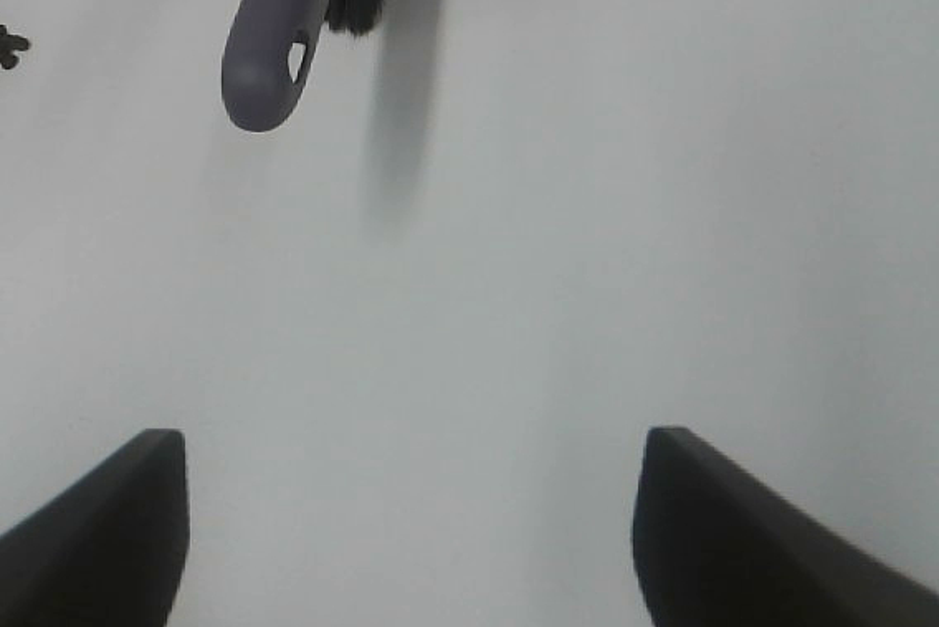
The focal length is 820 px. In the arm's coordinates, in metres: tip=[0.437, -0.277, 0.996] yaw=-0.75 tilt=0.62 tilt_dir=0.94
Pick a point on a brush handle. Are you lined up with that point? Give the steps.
Brush handle: pixel (278, 20)
Spot straight below the gripper: (445, 485)
Gap right in the image ~ -0.056 m
Gap up in the image ~ 0.163 m
Image right, in the arm's axes = (cos(yaw), sin(yaw)) = (cos(-0.75), sin(-0.75)) = (0.732, -0.682)
Image up, in the arm's axes = (-sin(yaw), cos(yaw)) = (0.682, 0.732)
Move = gap right * image right + gap up * image up = -0.056 * (0.732, -0.682) + 0.163 * (0.682, 0.732) = (0.070, 0.158) m
Goal = tip + move = (0.437, -0.277) + (0.070, 0.158) = (0.507, -0.119) m
Distance to move = sqrt(0.070**2 + 0.158**2) = 0.173 m
Lined up (within 0.02 m)? 0.173 >= 0.02, so no
